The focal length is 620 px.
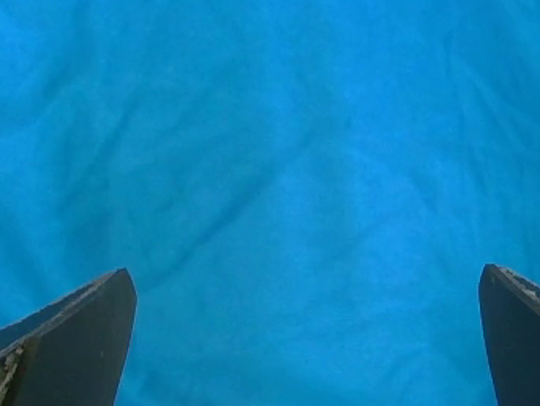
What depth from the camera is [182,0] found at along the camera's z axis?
340mm

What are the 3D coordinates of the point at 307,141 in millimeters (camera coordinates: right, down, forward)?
(22, -35, 355)

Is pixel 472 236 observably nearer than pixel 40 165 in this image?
No

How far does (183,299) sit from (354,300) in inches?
3.86

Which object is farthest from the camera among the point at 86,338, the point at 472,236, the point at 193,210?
the point at 472,236

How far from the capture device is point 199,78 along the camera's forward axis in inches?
13.38

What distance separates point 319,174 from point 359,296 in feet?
0.243

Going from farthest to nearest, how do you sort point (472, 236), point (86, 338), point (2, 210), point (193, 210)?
point (472, 236) > point (193, 210) > point (2, 210) > point (86, 338)

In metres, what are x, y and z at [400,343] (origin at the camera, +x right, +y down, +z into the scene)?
(0.077, 0.083, 0.362)

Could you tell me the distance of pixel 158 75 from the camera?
0.333m

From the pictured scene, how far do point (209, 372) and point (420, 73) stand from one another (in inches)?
8.56

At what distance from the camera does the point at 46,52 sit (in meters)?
0.318

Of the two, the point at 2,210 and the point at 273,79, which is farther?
the point at 273,79

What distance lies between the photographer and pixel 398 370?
1.183ft

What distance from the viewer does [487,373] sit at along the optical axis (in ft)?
1.239

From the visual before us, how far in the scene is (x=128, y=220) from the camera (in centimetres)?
32.4

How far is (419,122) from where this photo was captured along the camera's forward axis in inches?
14.87

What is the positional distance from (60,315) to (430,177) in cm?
30.0

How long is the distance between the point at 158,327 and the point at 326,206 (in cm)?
11.4

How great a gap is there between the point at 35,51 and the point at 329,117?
0.524 feet

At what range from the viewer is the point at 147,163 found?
0.328 m

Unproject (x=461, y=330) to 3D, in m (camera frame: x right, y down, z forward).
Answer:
(0.119, 0.079, 0.375)

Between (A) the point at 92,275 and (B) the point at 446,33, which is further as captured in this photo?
(B) the point at 446,33
